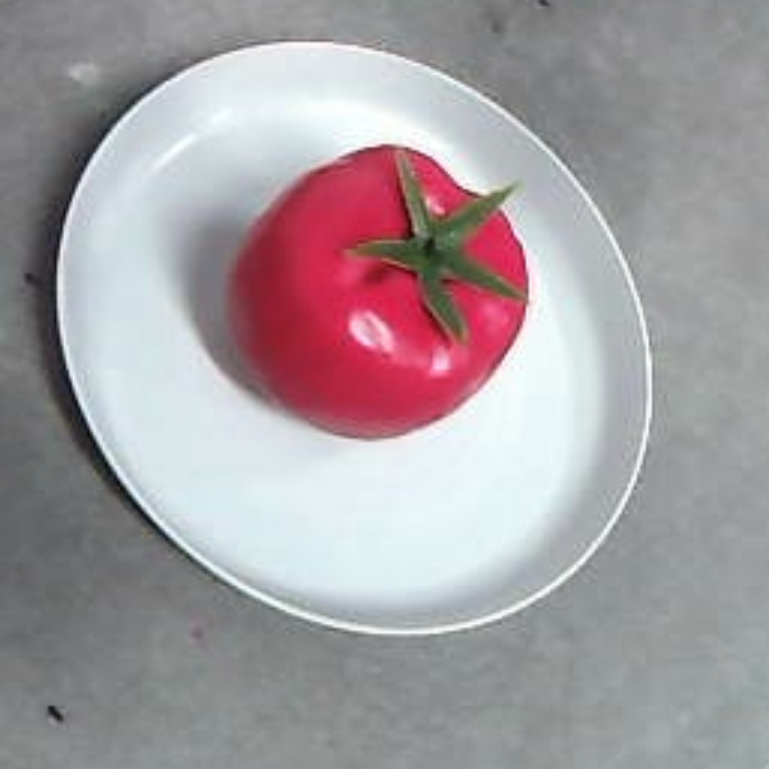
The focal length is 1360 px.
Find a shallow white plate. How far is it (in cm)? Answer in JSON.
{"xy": [446, 524], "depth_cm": 41.6}
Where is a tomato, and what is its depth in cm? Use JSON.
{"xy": [379, 280], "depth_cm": 36.4}
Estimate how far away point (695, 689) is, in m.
0.440
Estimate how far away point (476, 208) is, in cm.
37.2
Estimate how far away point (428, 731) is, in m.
0.400
